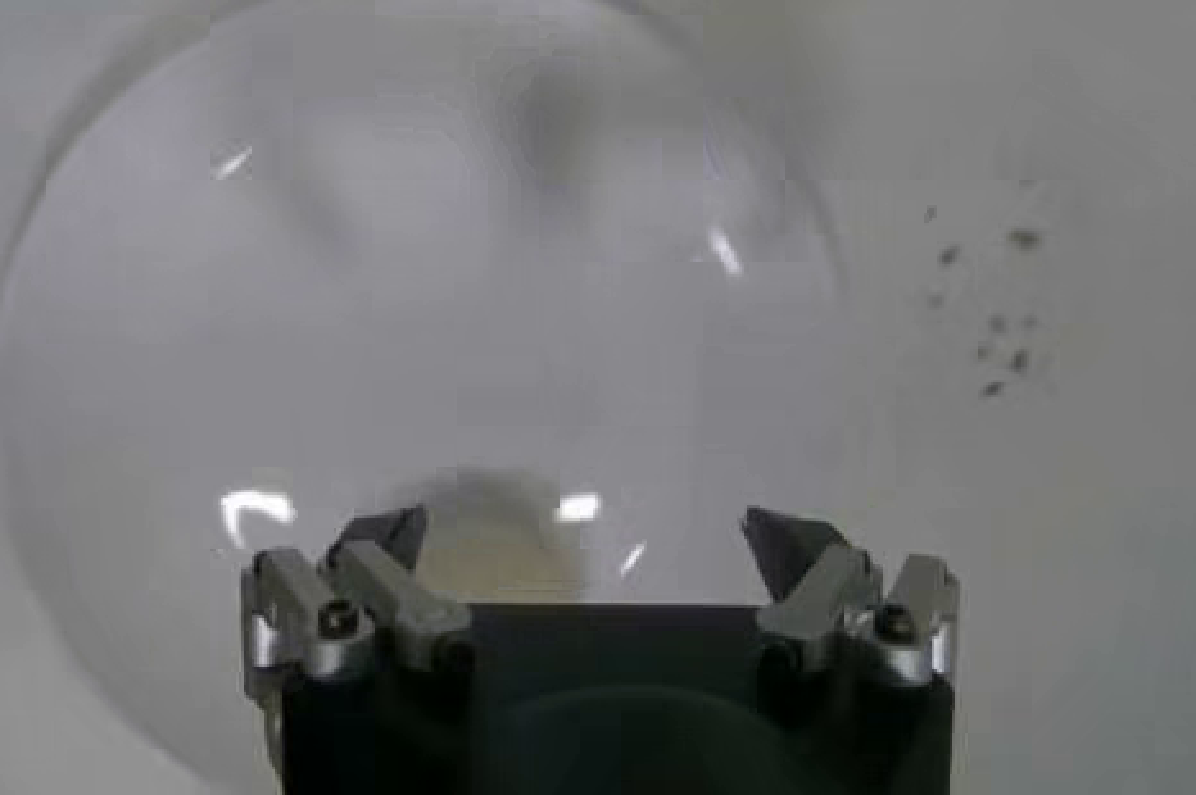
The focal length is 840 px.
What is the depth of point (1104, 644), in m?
0.400
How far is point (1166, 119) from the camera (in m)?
0.398
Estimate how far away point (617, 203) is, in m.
0.340
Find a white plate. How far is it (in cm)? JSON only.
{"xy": [422, 255], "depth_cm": 33.0}
